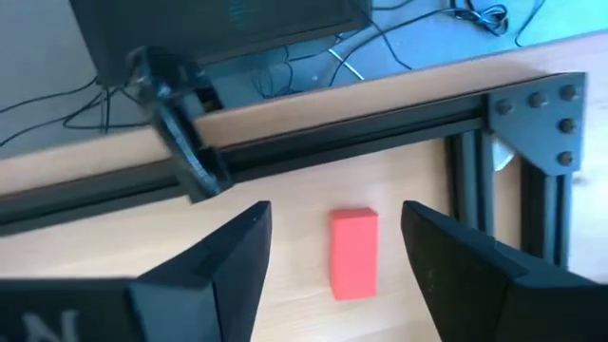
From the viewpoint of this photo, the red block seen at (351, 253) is nineteen centimetres away.
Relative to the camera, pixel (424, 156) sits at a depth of twenty centimetres.
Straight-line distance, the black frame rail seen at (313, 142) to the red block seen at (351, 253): seven centimetres.
